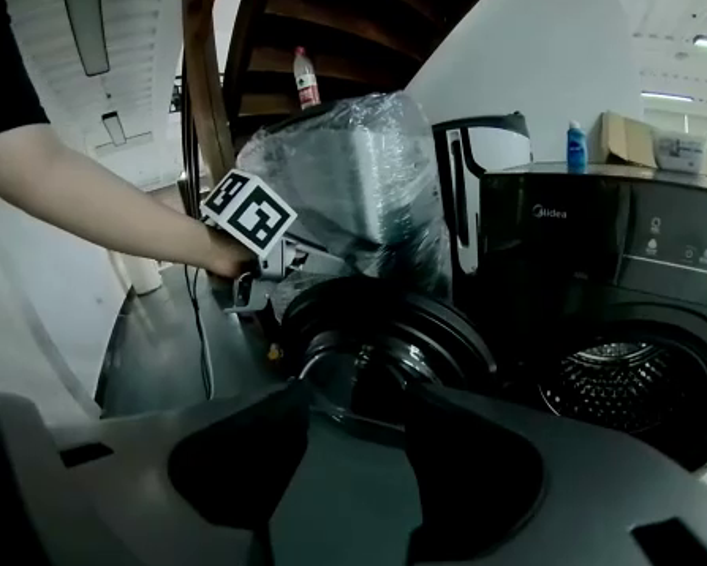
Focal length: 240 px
Tell me the distance from the camera to the spot at pixel column 462, row 64. -> 1102mm, roughly.
what is distance of the spot at pixel column 393, row 111 to the camera -> Roughly 545mm.
Looking at this photo, is the spot at pixel column 252, row 113 farther from the camera than the spot at pixel column 136, row 293? (yes/no) -> no
dist the spot at pixel column 462, row 64 to the spot at pixel column 264, row 264? -> Around 1795mm.
Along the camera's viewing axis, how much farther is the spot at pixel column 250, row 150 than the spot at pixel column 264, row 264? -> About 421mm.
